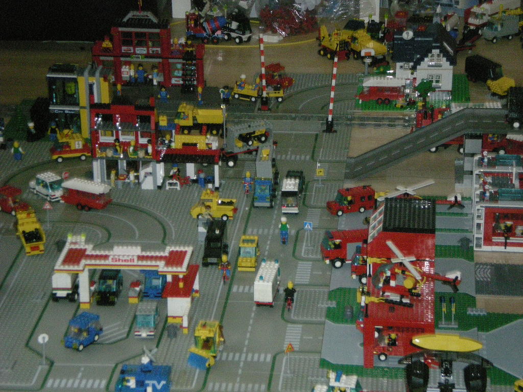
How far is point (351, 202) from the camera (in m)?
3.426
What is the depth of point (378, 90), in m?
3.964
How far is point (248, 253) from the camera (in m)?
3.198
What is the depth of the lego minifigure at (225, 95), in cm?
397.8
